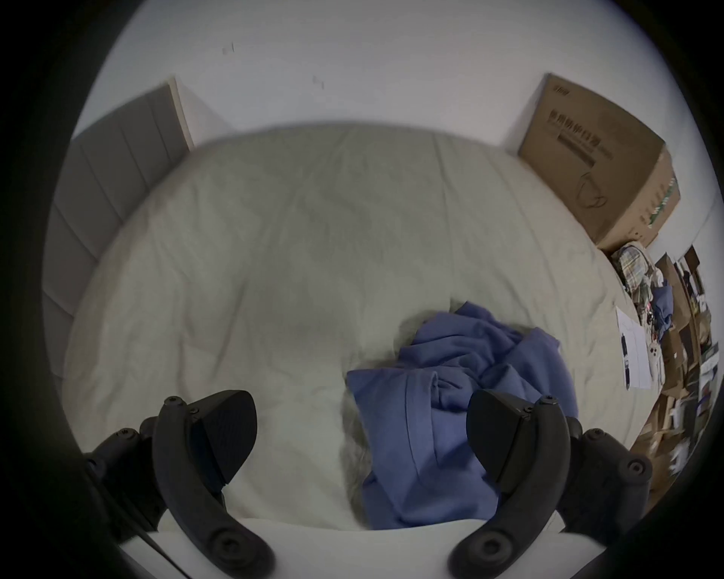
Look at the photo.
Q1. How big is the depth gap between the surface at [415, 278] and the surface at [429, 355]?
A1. Approx. 7.2 cm.

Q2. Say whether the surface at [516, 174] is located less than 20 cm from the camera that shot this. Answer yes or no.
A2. No.

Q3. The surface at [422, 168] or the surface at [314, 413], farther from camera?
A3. The surface at [422, 168].

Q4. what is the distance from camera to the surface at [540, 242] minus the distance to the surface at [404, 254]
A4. Approx. 5.2 cm.

